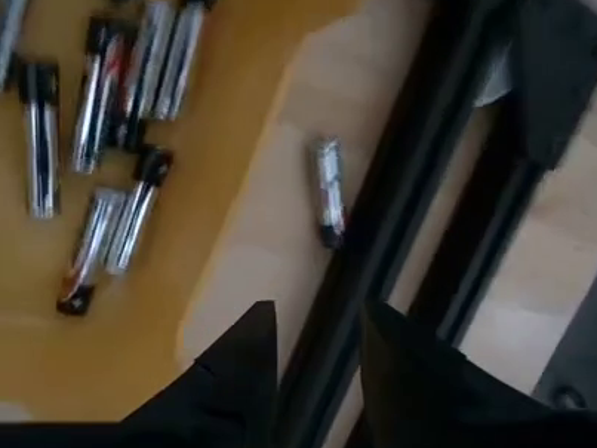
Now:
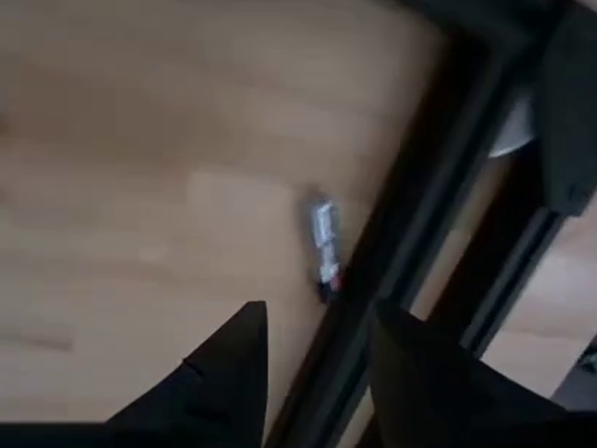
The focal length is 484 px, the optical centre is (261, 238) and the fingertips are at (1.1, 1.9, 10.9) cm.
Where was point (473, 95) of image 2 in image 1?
[459, 44]
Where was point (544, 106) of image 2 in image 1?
[520, 59]
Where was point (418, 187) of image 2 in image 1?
[414, 132]
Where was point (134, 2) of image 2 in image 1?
out of view
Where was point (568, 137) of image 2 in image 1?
[541, 88]
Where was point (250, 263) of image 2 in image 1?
[262, 204]
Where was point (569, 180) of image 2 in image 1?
[545, 131]
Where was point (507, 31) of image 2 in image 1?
out of view
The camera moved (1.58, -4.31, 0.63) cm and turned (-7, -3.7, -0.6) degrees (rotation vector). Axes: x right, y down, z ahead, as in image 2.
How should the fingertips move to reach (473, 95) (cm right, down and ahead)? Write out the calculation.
Match in image 1: (459, 44)
Lens distortion: small
Without the rotation = (459, 44) rotated by (7, 3.7, 0.6) degrees = (513, -33)
Disparity in y = -33 - 95 = -128 px
Pixels from centre = -33 - 238 = -271 px
Depth = (focal length * move down - pixels from centre * move ahead) / disparity = (484 * (-4.31) - (-271) * 0.63) / (-128) = (-2086.04 - (-170.73)) / (-128) = -1915.31 / (-128) = 15.0 cm
Right of the camera = (x - centre x) * depth / focal length = (473 - 261) * 15.0 / 484 = 6.6 cm
Down from the camera = (y - centre y) * depth / focal length = (95 - 238) * 15.0 / 484 = -4.4 cm
Offset = (right, down, depth) - fingertips = (6.6, -4.4, 15.0) - (1.1, 1.9, 10.9) = (5.5, -6.3, 4.1) cm
Between the fingers? no
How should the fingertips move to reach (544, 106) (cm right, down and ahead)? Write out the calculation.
Match in image 1: (520, 59)
Lens distortion: small
Without the rotation = (520, 59) rotated by (7, 3.7, 0.6) degrees = (580, -17)
Disparity in y = -17 - 106 = -123 px
Pixels from centre = -17 - 238 = -255 px
Depth = (focal length * move down - pixels from centre * move ahead) / disparity = (484 * (-4.31) - (-255) * 0.63) / (-123) = (-2086.04 - (-160.65)) / (-123) = -1925.39 / (-123) = 15.7 cm
Right of the camera = (x - centre x) * depth / focal length = (544 - 261) * 15.7 / 484 = 9.2 cm
Down from the camera = (y - centre y) * depth / focal length = (106 - 238) * 15.7 / 484 = -4.3 cm
Offset = (right, down, depth) - fingertips = (9.2, -4.3, 15.7) - (1.1, 1.9, 10.9) = (8.1, -6.2, 4.8) cm
Between the fingers? no
